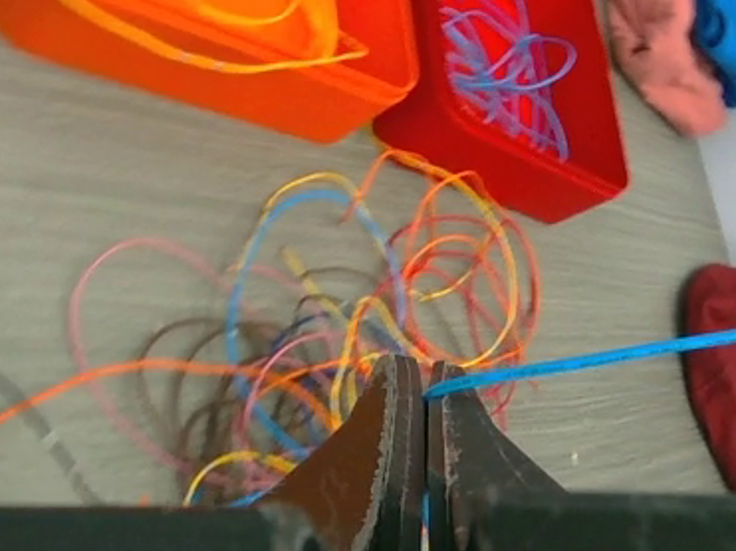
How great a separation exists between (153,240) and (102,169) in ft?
0.114

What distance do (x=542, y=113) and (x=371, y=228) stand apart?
224mm

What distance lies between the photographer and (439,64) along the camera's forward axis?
0.413 meters

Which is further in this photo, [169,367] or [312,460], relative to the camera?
[169,367]

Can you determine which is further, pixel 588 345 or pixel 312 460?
pixel 588 345

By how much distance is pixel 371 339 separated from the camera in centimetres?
39.2

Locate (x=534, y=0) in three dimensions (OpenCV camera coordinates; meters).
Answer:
(0.128, -0.210, 0.590)

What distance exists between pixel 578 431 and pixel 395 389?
400 mm

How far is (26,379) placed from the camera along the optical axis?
28.1 cm

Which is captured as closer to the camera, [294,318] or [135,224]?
[135,224]

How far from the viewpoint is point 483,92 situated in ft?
1.701

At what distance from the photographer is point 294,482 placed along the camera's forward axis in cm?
8.8

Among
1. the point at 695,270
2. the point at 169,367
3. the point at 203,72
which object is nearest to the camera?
the point at 169,367

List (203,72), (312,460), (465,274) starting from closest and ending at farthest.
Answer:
(312,460) → (203,72) → (465,274)

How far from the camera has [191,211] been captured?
0.348 m

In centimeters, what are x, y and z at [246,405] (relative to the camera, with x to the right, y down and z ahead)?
(-4.9, 5.4, 32.6)

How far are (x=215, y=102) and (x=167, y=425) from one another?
0.487ft

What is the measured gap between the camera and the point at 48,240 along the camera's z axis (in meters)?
0.302

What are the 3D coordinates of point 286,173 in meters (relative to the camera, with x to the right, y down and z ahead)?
(-0.040, -0.051, 0.393)

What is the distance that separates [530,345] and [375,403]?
0.384 meters

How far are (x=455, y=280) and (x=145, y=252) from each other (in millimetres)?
190

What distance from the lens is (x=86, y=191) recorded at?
319mm

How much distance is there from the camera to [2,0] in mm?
302
